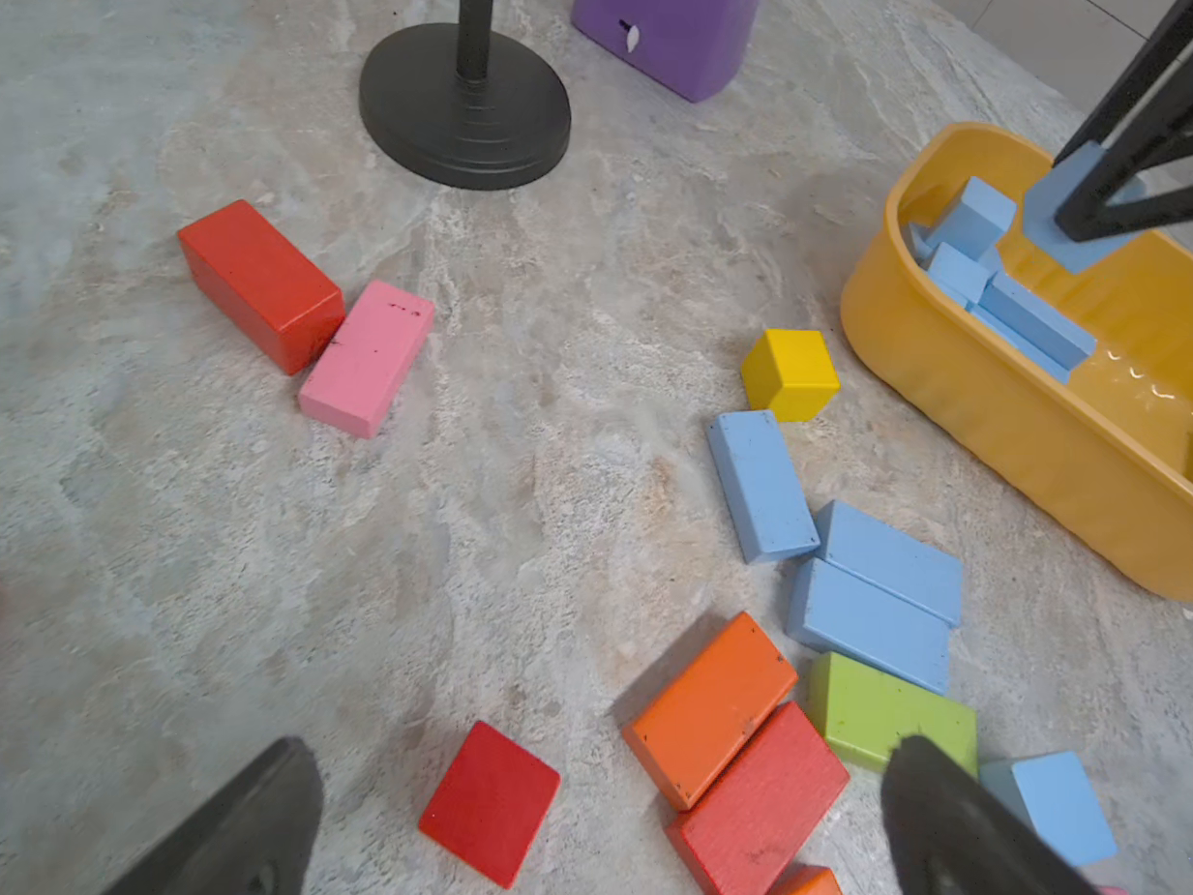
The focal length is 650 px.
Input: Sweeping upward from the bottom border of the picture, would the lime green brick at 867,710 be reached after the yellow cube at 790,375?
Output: no
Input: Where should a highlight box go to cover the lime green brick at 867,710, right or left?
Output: right
